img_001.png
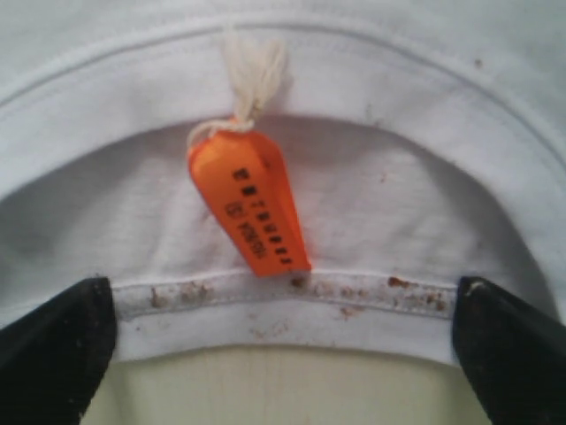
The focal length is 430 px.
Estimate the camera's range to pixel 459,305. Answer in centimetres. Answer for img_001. 11.7
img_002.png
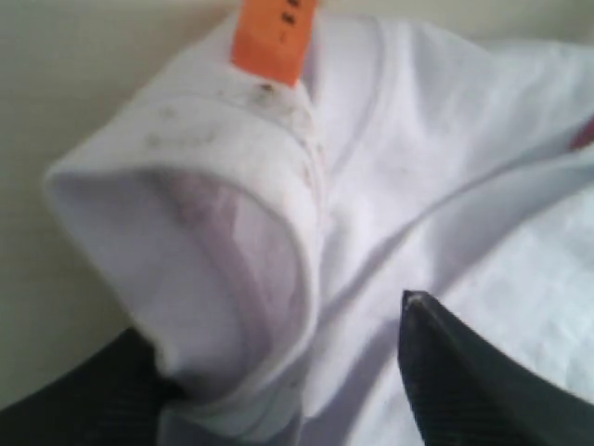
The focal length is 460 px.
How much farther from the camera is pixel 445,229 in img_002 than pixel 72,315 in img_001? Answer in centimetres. 6.3
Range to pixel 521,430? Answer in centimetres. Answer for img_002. 6.1
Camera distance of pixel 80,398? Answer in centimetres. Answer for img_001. 10.2
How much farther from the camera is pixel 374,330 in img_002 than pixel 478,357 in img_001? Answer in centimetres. 4.6
